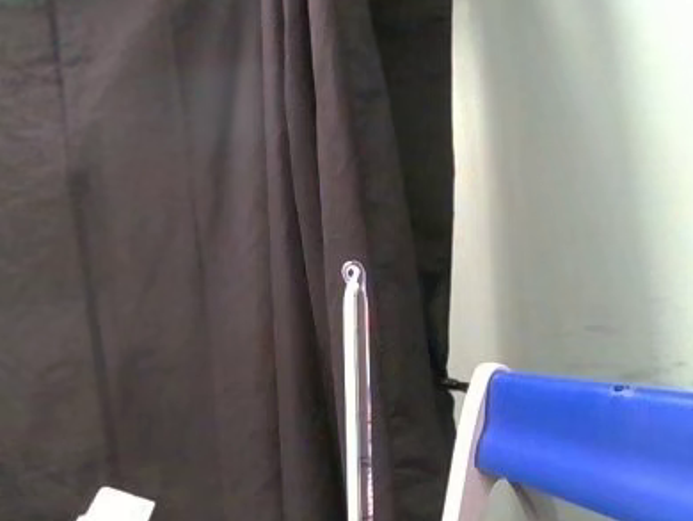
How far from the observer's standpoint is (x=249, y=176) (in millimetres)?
1165

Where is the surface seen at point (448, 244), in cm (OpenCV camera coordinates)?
(17.2, -2.6, 120.1)

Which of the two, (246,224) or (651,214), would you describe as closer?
(651,214)

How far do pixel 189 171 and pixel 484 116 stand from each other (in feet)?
1.685

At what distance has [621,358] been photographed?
94.4 centimetres

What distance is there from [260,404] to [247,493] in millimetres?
147

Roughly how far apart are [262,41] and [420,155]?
32.9 cm

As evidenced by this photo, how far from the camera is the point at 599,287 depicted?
97.7 centimetres

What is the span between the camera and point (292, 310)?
101.9 cm

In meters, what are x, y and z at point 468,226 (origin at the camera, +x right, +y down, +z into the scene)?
(0.224, -0.061, 1.316)

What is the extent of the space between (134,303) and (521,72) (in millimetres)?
722

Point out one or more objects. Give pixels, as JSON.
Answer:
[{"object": "rod", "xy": [356, 438]}]

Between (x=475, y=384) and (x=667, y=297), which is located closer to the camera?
(x=475, y=384)

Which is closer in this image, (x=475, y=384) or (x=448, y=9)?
(x=475, y=384)

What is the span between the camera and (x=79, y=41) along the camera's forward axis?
1.171m

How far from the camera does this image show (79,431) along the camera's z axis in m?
1.117

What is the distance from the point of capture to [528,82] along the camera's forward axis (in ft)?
3.647

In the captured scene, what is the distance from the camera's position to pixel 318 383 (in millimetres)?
1011
